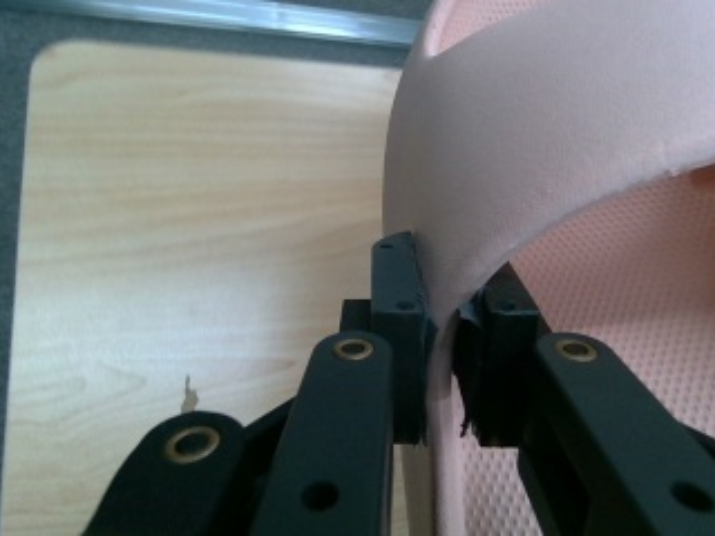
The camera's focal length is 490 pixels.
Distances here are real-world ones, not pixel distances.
The spot at pixel 296,173 and the spot at pixel 329,242 sit about 4.8 cm from each other.
Between the spot at pixel 503,219 and the spot at pixel 329,242, the more distant from the lens is the spot at pixel 329,242.
In this image, the depth of the spot at pixel 296,173 is roughly 29.4 cm.
Between the spot at pixel 155,412 and the spot at pixel 199,43, the one lying at greater depth is the spot at pixel 199,43.
From where the picture was taken, the spot at pixel 709,139 is about 6.4 cm away.
The camera sees the spot at pixel 43,456 at a depth of 21.8 cm.
distance from the spot at pixel 199,43 to the spot at pixel 43,456 is roughly 24.2 cm
